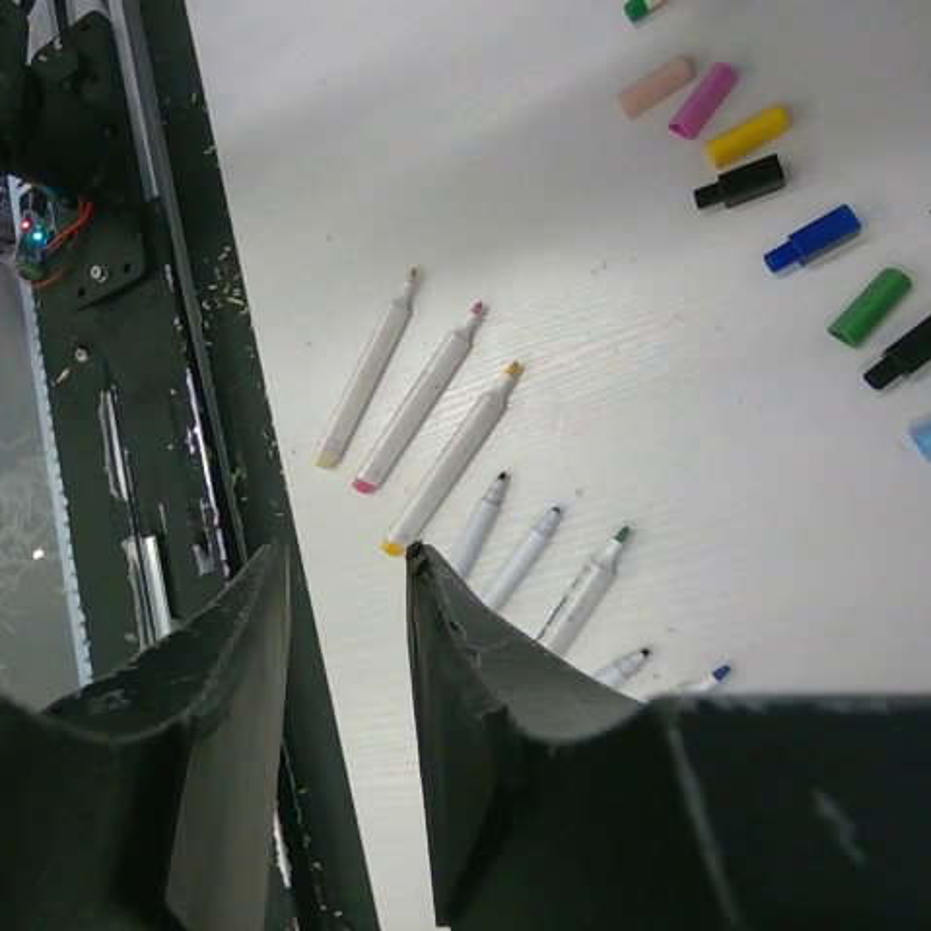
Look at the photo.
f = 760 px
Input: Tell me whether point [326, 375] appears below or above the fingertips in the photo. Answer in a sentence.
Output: In the photo, point [326, 375] is above the fingertips.
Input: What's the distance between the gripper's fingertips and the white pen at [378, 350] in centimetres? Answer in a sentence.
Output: From the fingertips, the distance to the white pen at [378, 350] comes to 25.5 centimeters.
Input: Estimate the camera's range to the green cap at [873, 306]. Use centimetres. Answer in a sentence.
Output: In camera coordinates, the green cap at [873, 306] has a depth of 29.1 centimeters.
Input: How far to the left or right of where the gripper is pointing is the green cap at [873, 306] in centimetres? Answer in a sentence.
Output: The off-center distance of the green cap at [873, 306] from the gripper centerline is 20.3 centimeters right.
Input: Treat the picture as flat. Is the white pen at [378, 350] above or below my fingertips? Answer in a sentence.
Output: The white pen at [378, 350] appears above the fingertips in the picture.
